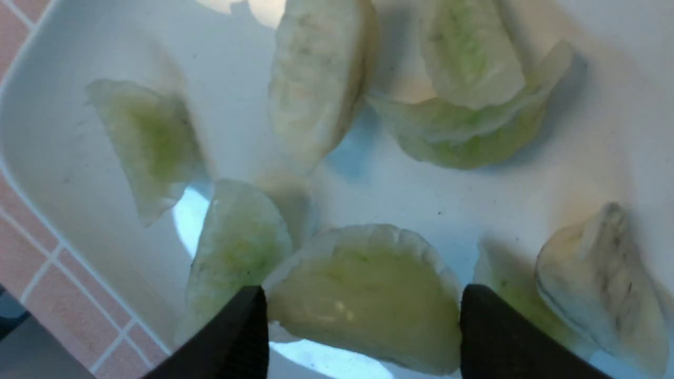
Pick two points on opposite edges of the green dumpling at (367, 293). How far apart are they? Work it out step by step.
True size ≈ 3.3 cm
Opposite edges: (355, 352), (382, 224)
Size in pixels = √((382 − 355)² + (352 − 224)²) = 131 px
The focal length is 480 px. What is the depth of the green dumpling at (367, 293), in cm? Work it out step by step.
Depth = focal length × true size ÷ size in pixels = 480 × 3.3 ÷ 131 = 12.1 cm
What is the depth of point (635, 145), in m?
0.146
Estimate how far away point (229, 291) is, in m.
0.170
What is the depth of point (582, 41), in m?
0.143
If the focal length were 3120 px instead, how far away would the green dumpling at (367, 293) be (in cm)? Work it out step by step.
Depth = focal length × true size ÷ size in pixels = 3120 × 3.3 ÷ 131 = 78.6 cm
